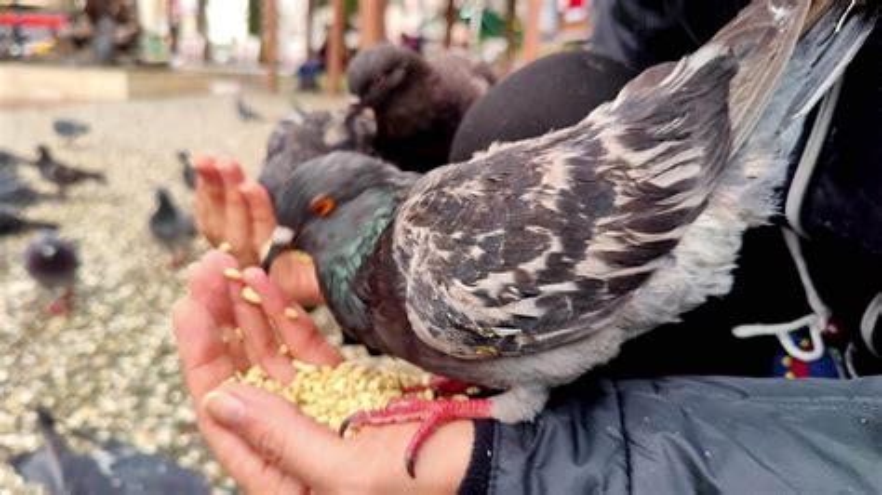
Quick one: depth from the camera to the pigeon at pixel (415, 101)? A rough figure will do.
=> about 729 millimeters
